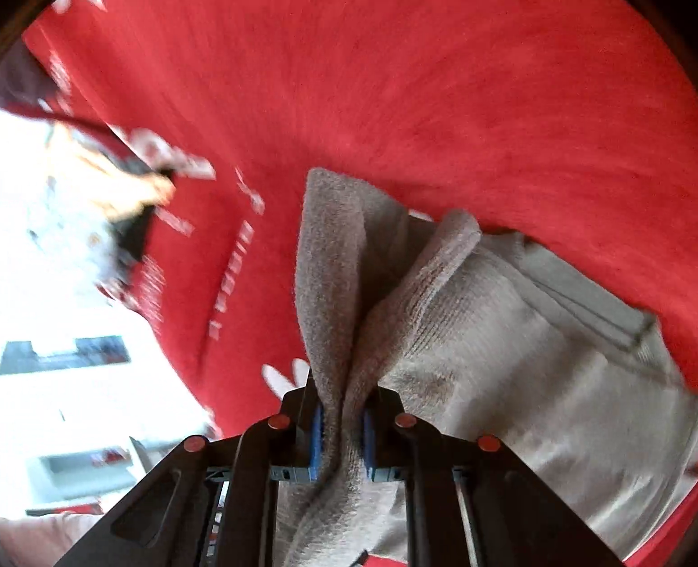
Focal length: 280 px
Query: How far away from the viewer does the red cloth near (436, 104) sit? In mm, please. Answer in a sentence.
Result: Its depth is about 85 mm.
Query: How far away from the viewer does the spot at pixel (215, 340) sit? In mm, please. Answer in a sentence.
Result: Its depth is about 399 mm.
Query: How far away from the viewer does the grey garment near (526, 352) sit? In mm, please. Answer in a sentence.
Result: Its depth is about 157 mm.
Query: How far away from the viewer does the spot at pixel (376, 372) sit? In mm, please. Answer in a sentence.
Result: Its depth is about 104 mm.
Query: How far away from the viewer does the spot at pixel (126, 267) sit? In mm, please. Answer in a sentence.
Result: Its depth is about 728 mm.
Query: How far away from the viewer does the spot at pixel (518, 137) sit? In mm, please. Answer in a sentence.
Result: Its depth is about 76 mm.
